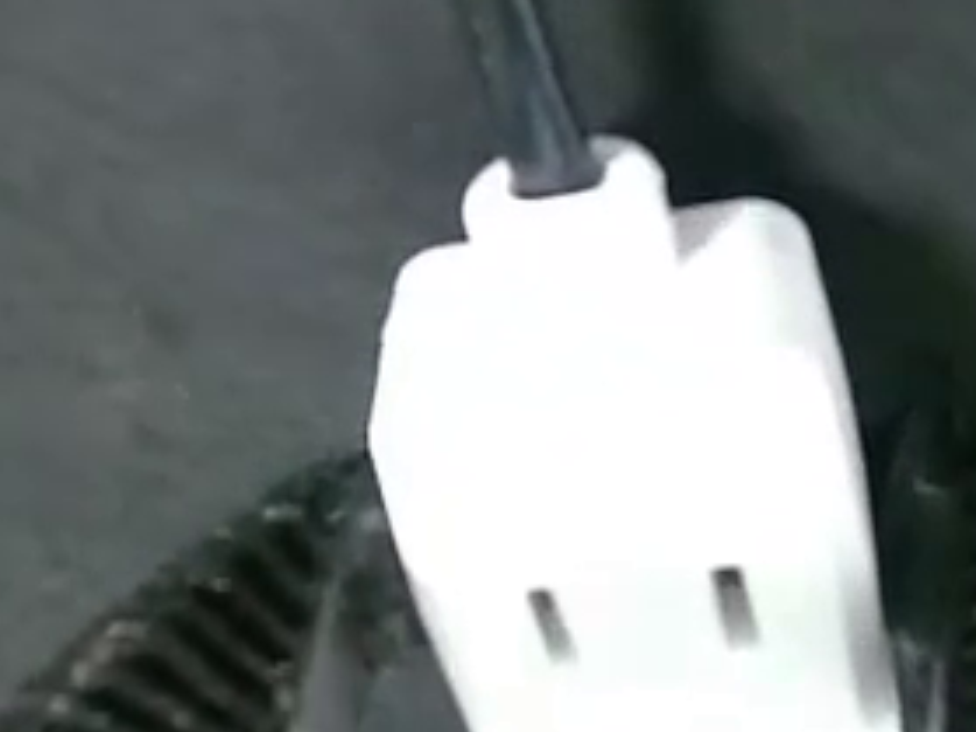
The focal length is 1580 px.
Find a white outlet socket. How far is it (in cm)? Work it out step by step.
Location: (645, 534)
Endpoints: (395, 551), (862, 478)
Size in pixels = sqrt((862 - 395)^2 + (551 - 478)^2) = 473 px
Actual size ≈ 3.3 cm
Depth = focal length * actual size / size in pixels = 1580 * 3.3 / 473 = 11.0 cm
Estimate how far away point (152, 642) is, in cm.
10.3
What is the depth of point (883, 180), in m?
0.124
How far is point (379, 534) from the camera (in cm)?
11.7
